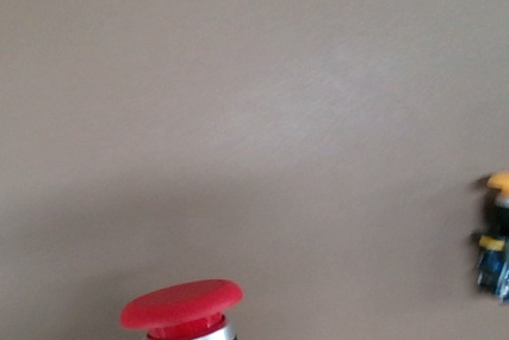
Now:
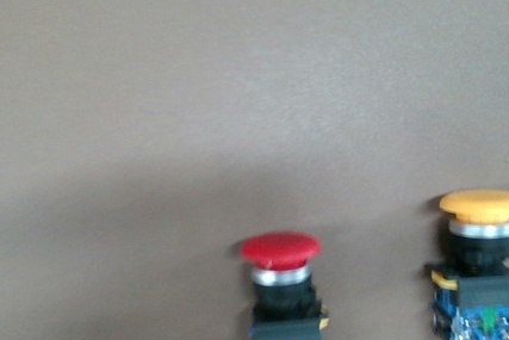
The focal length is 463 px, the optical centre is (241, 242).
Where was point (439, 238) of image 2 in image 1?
[486, 209]
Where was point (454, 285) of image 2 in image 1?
[501, 246]
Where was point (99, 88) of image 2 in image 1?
[215, 84]
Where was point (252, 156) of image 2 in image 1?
[336, 142]
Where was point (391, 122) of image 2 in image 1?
[449, 115]
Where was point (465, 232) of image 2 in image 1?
[508, 204]
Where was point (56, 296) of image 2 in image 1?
[169, 257]
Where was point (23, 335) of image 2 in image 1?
[139, 290]
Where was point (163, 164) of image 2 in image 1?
[264, 147]
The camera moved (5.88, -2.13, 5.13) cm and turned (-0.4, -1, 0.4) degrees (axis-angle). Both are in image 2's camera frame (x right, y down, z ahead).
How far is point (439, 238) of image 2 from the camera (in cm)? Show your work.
In image 1: (486, 209)
Lens distortion: small
With the camera's turn undone = (486, 209) rotated by (0.4, 1, -0.4) degrees = (496, 204)
Parallax in x = 496 − 439 = 57 px
Pixels from centre = 496 − 241 = 255 px
Depth = (focal length × move right − pixels from centre × move ahead) / parallax = (463 × 5.88 − 255 × 5.13) / 57 = (2722.44 − 1308.15) / 57 = 1414.29 / 57 = 24.8 cm
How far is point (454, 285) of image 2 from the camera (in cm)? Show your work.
In image 1: (501, 246)
Lens distortion: small
With the camera's turn undone = (501, 246) rotated by (0.4, 1, -0.4) degrees = (512, 241)
Parallax in x = 512 − 454 = 58 px
Pixels from centre = 512 − 241 = 271 px
Depth = (focal length × move right − pixels from centre × move ahead) / parallax = (463 × 5.88 − 271 × 5.13) / 58 = (2722.44 − 1390.23) / 58 = 1332.21 / 58 = 23.0 cm
